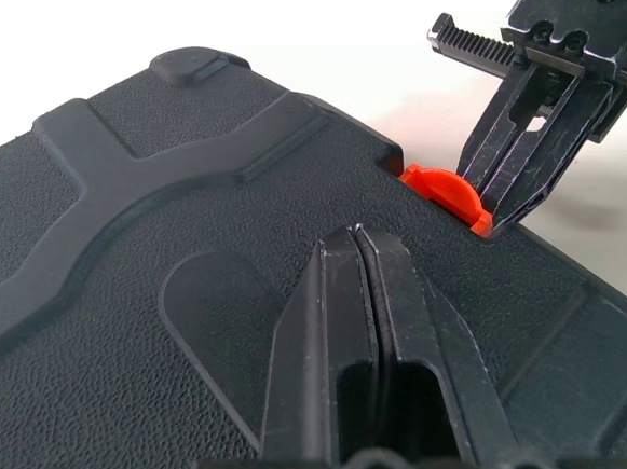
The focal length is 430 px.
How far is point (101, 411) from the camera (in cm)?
8.7
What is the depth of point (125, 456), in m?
0.082
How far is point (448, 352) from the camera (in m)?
0.061
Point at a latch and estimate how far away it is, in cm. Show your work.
Location: (443, 188)
Edge pixels: (410, 164), (491, 221)
Size in the image = √((491 − 410)² + (221 − 164)²) = 99 px
True size ≈ 2.8 cm
Distance = focal length × true size / size in the image = 430 × 2.8 / 99 = 12.2 cm
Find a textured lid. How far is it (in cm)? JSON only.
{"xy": [137, 239], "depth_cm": 11.4}
